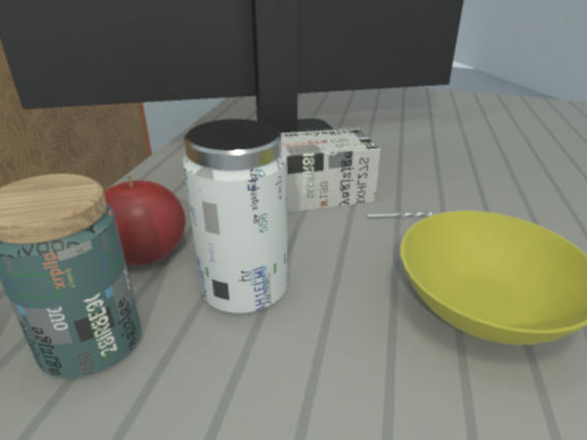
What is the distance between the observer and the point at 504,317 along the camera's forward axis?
35.8 centimetres

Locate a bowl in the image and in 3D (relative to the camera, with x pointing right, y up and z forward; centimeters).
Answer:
[502, 277], at (20.1, -5.5, 40.3)

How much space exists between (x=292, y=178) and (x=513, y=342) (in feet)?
0.94

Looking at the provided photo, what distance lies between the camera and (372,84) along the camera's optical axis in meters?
0.69

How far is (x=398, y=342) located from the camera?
13.58 inches

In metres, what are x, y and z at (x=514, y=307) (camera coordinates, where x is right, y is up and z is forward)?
(0.194, -0.078, 0.369)

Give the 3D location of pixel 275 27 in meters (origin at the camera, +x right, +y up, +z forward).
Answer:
(-0.022, 0.250, 0.580)

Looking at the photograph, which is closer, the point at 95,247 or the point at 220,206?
the point at 95,247

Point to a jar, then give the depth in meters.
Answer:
(238,212), 0.320 meters

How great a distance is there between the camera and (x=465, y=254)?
41.9cm

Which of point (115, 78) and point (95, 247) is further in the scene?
point (115, 78)

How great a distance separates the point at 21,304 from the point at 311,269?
0.23m

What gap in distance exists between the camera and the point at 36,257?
269 mm

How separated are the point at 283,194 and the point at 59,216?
145 mm

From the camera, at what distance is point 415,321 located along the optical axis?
364mm

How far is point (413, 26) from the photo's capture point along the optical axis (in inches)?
26.00

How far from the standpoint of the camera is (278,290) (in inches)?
14.86

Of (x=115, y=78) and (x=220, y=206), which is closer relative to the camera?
(x=220, y=206)

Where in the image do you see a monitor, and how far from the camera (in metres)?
(223, 33), 0.591 metres

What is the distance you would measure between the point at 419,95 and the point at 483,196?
0.47 metres
